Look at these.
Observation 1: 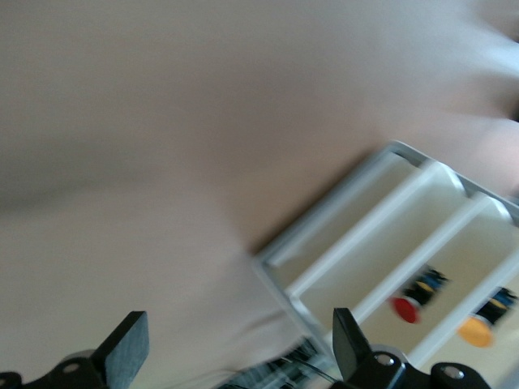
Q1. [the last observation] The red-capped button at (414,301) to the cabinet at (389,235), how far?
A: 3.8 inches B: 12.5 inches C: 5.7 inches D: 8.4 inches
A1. A

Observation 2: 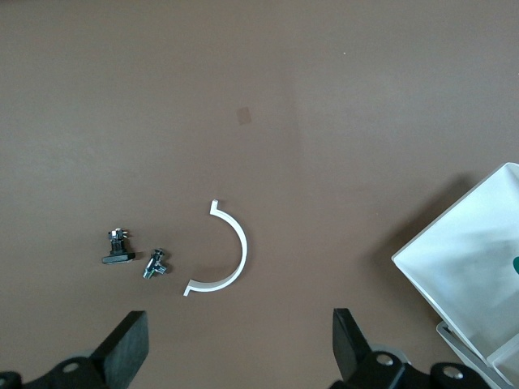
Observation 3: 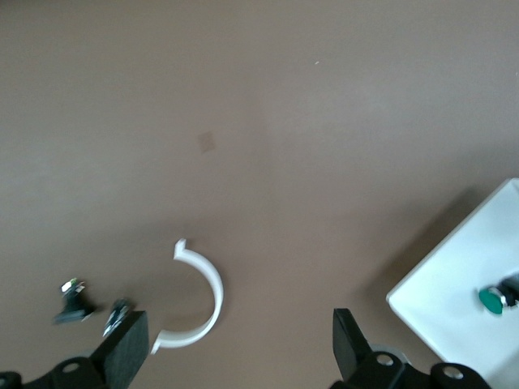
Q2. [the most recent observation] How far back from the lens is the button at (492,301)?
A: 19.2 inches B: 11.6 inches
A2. A

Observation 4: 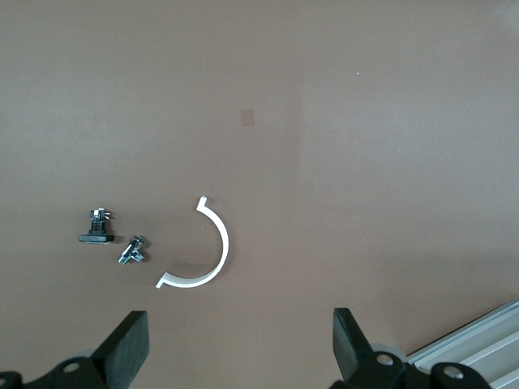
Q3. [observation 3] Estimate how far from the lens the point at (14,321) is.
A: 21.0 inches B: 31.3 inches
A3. A

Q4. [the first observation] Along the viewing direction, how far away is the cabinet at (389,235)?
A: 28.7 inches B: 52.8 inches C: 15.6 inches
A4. C

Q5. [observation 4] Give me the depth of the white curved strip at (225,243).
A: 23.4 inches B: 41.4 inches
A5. A

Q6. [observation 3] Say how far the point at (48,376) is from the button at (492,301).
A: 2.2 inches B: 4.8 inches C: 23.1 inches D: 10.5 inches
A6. C

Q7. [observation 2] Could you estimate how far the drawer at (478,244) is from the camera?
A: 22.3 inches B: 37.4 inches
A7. A

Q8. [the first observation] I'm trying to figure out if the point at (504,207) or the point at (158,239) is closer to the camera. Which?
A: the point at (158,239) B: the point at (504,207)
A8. A

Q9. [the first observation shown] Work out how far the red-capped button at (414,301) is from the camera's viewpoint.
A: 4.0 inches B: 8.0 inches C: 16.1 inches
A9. C

